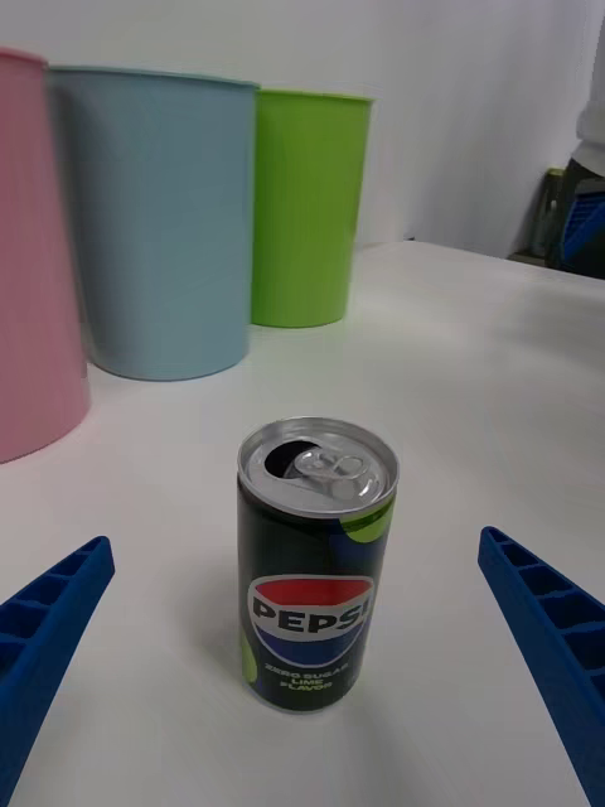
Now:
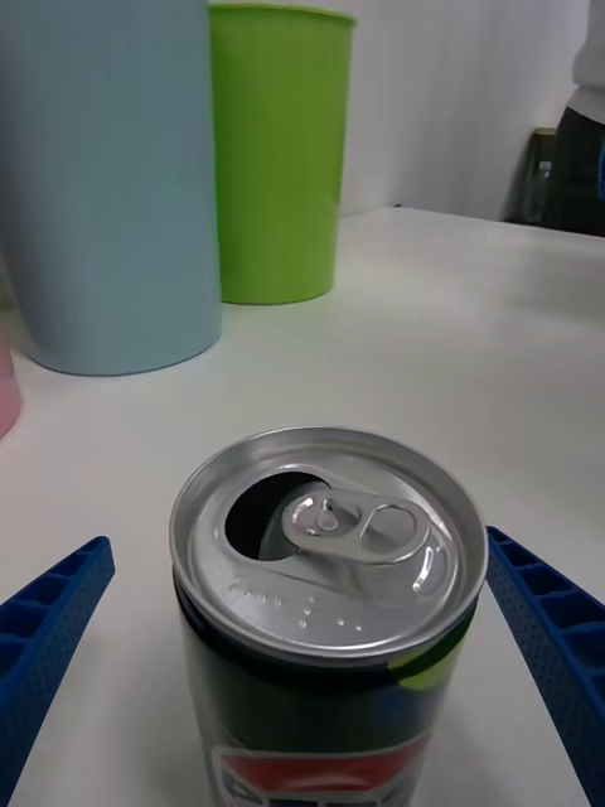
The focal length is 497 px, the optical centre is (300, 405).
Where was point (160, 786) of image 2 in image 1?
[206, 644]
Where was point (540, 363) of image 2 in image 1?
[511, 389]
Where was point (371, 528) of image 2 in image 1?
[339, 467]
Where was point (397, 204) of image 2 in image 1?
[411, 237]
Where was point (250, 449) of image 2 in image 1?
[279, 427]
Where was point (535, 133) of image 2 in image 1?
[548, 173]
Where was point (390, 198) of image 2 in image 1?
[405, 231]
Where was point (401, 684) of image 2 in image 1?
[347, 534]
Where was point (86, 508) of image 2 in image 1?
[147, 478]
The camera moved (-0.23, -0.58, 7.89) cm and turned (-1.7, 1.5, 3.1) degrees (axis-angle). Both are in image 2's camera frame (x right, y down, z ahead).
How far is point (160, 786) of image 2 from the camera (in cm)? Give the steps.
In image 1: (206, 644)
Lens distortion: small
With the camera's turn undone = (206, 644) rotated by (1.7, -1.5, -3.1) degrees = (206, 632)
Shift in y = 632 − 786 = -154 px
Pixels from centre = 632 − 405 = 227 px
Depth = (focal length × move down − pixels from centre × move ahead) / shift = (497 × (-0.58) − 227 × 7.89) / (-154) = (-288.26 − 1791.03) / (-154) = -2079.29 / (-154) = 13.5 cm
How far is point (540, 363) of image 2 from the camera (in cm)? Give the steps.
In image 1: (511, 389)
Lens distortion: small
With the camera's turn undone = (511, 389) rotated by (1.7, -1.5, -3.1) degrees = (495, 364)
Shift in x = 495 − 540 = -45 px
Pixels from centre = 495 − 300 = 195 px
Depth = (focal length × move right − pixels from centre × move ahead) / shift = (497 × (-0.23) − 195 × 7.89) / (-45) = (-114.31 − 1538.55) / (-45) = -1652.86 / (-45) = 36.7 cm
